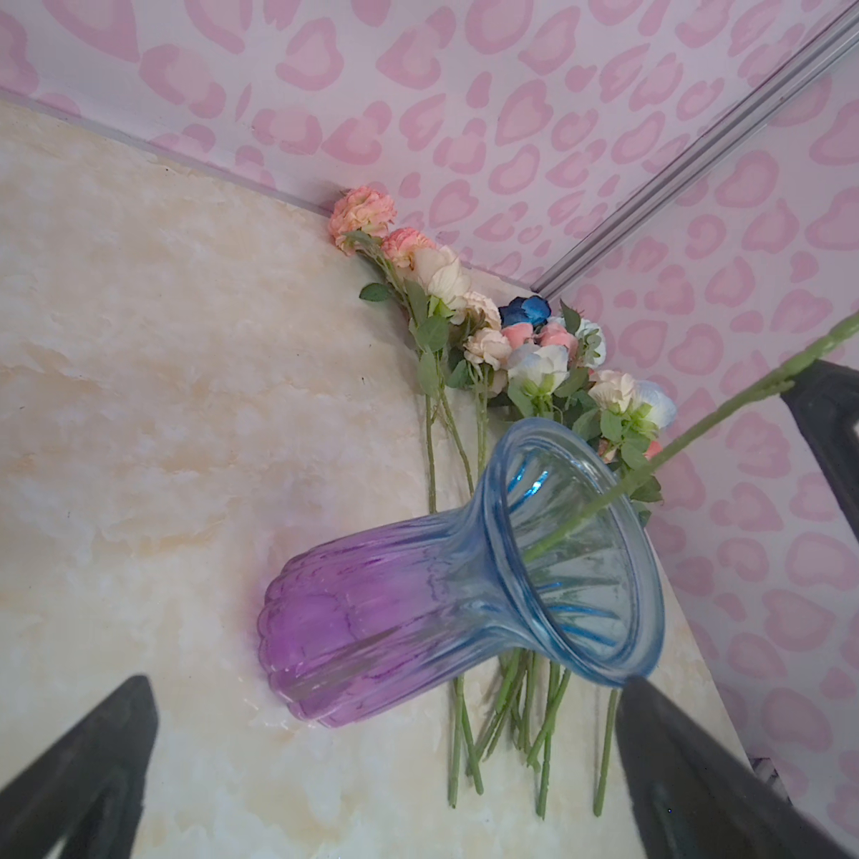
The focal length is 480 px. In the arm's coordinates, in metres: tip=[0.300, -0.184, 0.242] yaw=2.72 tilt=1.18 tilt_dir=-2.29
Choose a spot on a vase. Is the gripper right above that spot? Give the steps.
Vase: at (416, 598)
Where the gripper would land: (114, 763)
Offset right in the picture ≈ 0.083 m
Offset up in the picture ≈ 0.056 m
Picture right, in the arm's axes = (cos(yaw), sin(yaw)) = (cos(2.72), sin(2.72)) = (-0.912, 0.409)
Picture up, in the arm's axes = (-sin(yaw), cos(yaw)) = (-0.409, -0.912)
Move = offset right × picture right + offset up × picture up = 0.083 × (-0.912, 0.409) + 0.056 × (-0.409, -0.912) = (-0.099, -0.017) m
New position = tip + move = (0.300, -0.184) + (-0.099, -0.017) = (0.201, -0.201) m
Distance to move = √((-0.099)² + (-0.017)²) = 0.100 m
Lined up (within 0.02 m)? 0.100 ≥ 0.02, so no
